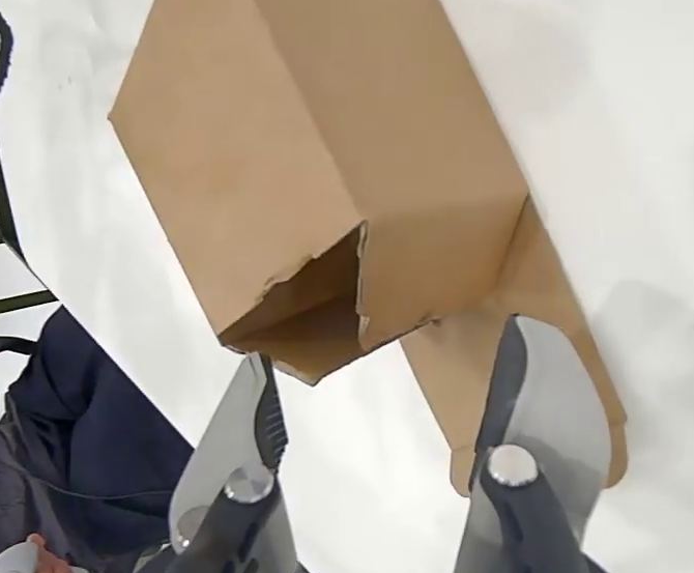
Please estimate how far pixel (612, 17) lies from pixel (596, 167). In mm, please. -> About 39 mm
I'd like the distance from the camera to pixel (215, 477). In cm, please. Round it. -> About 9 cm
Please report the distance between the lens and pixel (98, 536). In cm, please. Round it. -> About 76 cm
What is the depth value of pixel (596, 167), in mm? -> About 143 mm
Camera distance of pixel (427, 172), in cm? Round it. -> About 13 cm
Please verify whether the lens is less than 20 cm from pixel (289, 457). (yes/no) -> No
